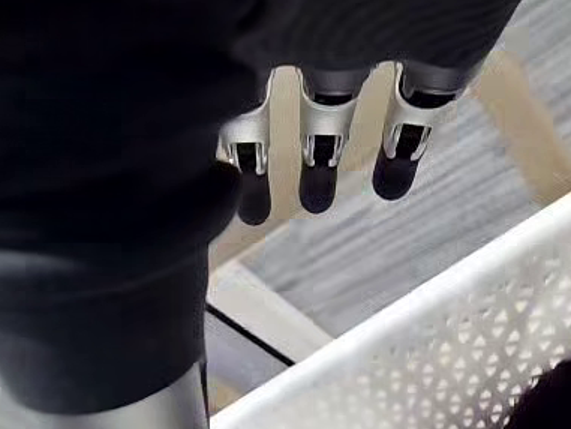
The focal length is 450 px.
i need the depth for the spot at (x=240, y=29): approximately 5.3 cm
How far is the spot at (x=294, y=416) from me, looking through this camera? approximately 24.7 cm
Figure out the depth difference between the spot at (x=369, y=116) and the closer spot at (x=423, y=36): approximately 21.5 cm
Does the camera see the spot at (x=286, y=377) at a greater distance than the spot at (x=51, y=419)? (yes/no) yes
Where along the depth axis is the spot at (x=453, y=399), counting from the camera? approximately 23.9 cm
